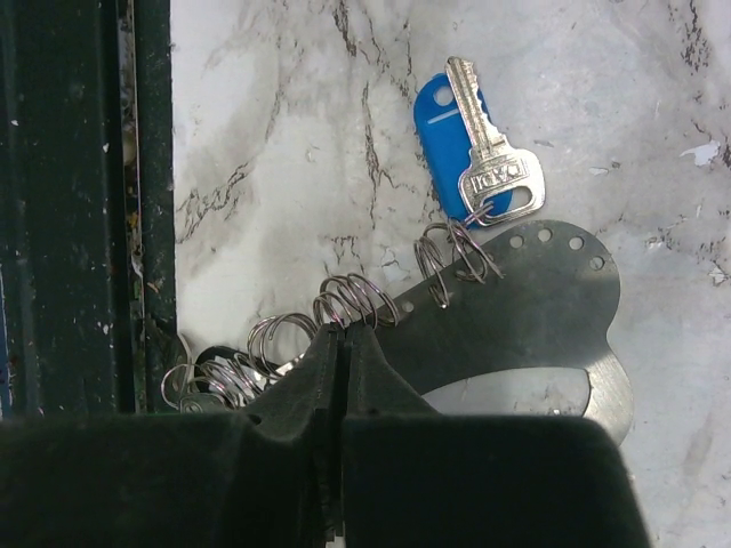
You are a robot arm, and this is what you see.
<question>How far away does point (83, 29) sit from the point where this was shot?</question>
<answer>About 17.5 centimetres</answer>
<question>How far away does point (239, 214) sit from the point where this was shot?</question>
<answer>About 16.4 centimetres</answer>
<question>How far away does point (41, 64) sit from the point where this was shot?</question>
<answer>About 18.1 centimetres</answer>
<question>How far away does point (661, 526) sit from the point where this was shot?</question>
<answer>About 13.8 centimetres</answer>
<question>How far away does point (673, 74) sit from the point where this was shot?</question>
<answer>About 12.5 centimetres</answer>
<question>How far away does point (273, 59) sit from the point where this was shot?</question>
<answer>About 15.4 centimetres</answer>
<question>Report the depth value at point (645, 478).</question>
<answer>About 13.8 centimetres</answer>
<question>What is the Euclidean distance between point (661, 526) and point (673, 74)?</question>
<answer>About 13.6 centimetres</answer>
